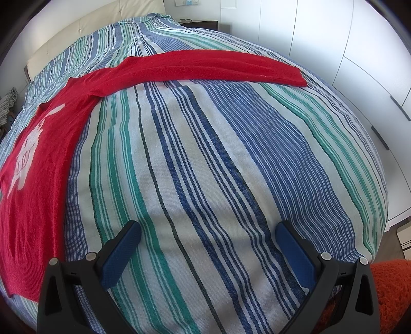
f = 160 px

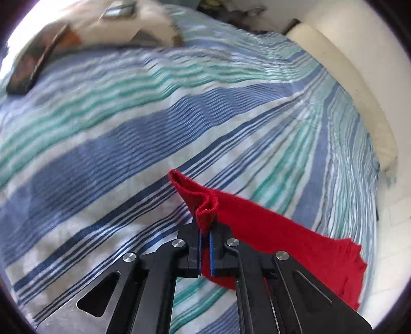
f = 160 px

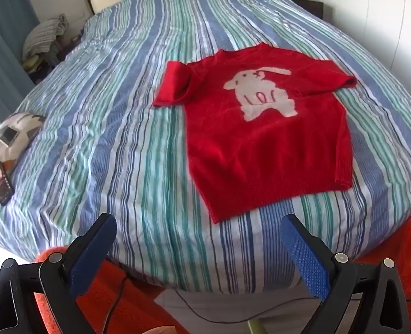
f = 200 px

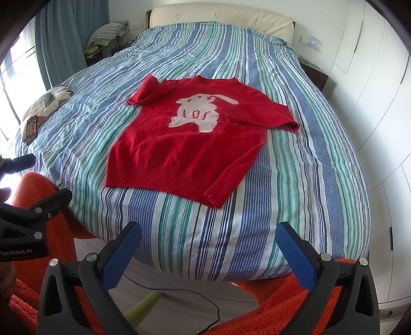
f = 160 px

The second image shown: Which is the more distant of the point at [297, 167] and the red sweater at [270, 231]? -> the point at [297, 167]
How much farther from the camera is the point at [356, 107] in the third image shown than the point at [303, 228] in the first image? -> 25.9 centimetres
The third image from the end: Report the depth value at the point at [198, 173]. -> 15.3 centimetres
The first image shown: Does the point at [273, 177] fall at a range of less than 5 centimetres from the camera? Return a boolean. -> false
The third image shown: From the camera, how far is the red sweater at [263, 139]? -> 31.1 centimetres
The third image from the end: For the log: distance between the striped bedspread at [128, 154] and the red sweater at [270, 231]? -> 16.7 centimetres
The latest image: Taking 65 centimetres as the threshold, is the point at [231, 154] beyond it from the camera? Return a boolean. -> false
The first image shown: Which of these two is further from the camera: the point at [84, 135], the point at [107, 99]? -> the point at [107, 99]
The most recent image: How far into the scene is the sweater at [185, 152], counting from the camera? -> 31.1 centimetres
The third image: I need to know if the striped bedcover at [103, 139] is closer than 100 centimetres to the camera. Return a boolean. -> true
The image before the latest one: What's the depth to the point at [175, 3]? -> 102.0 centimetres
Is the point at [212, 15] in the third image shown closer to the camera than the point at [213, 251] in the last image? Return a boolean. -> false
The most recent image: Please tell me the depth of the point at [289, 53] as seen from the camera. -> 100.1 centimetres
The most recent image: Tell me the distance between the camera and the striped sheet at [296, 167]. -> 33.2 centimetres
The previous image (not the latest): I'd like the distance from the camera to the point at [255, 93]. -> 39.8 centimetres
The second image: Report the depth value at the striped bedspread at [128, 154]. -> 13.3 centimetres
